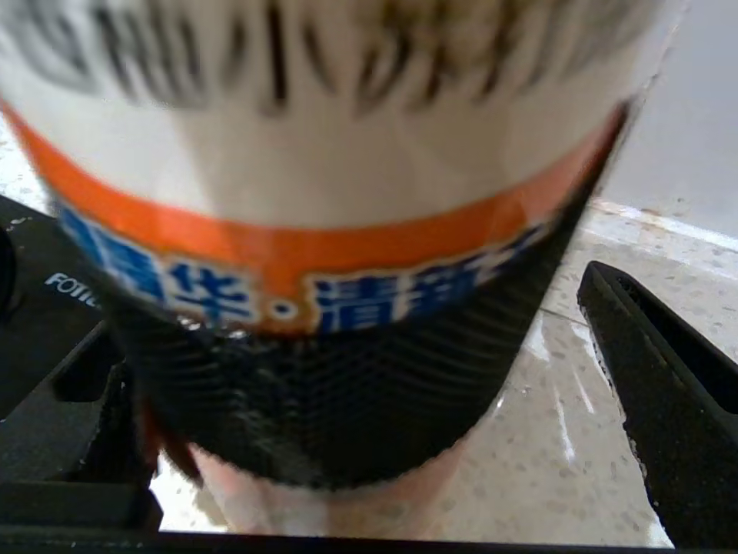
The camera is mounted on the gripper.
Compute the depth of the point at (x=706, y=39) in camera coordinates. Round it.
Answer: 15 cm
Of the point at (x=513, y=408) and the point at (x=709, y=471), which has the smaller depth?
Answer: the point at (x=709, y=471)
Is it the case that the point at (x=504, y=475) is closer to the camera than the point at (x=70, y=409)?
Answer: no
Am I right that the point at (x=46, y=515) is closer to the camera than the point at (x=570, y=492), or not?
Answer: yes
